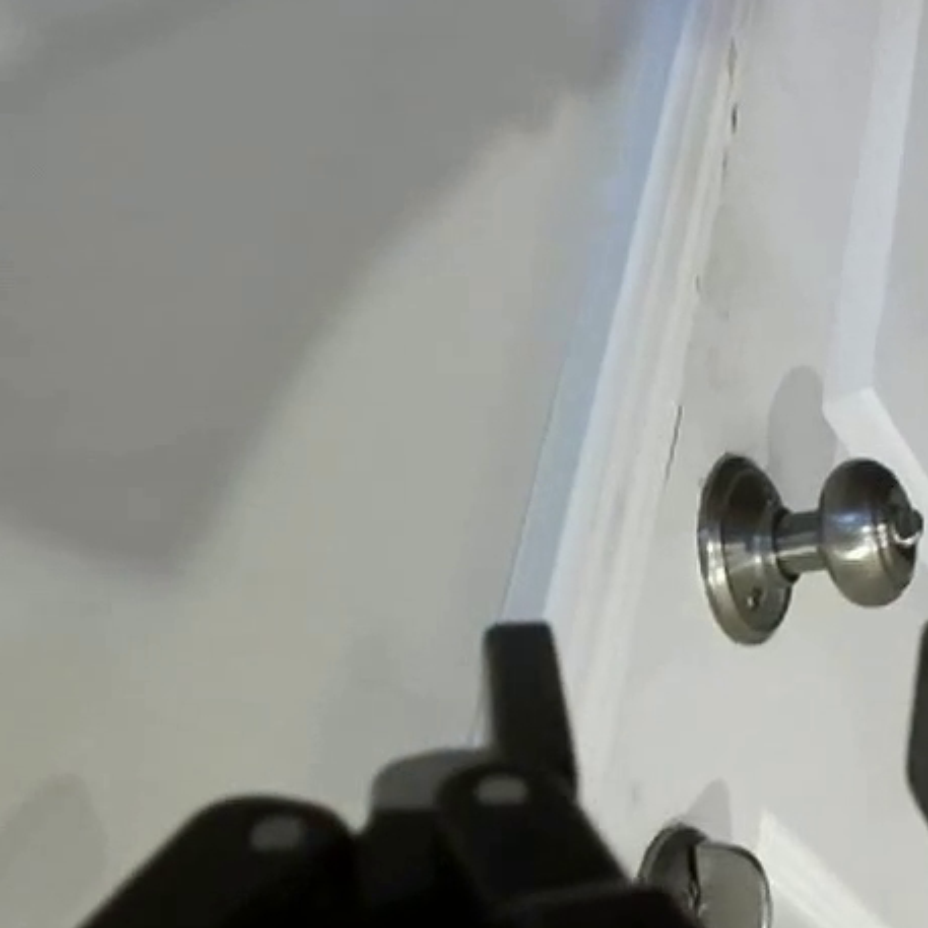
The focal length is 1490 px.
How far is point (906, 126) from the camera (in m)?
0.769
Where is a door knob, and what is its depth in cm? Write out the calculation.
Position in the image: (851, 541)
Edges: (699, 547), (914, 554)
Span in pixels = √((914 − 699)² + (554 − 547)²) = 215 px
Actual span ≈ 7.5 cm
Depth = focal length × actual span / span in pixels = 1490 × 7.5 / 215 = 52.0 cm
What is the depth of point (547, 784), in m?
0.127
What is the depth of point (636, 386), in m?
0.467
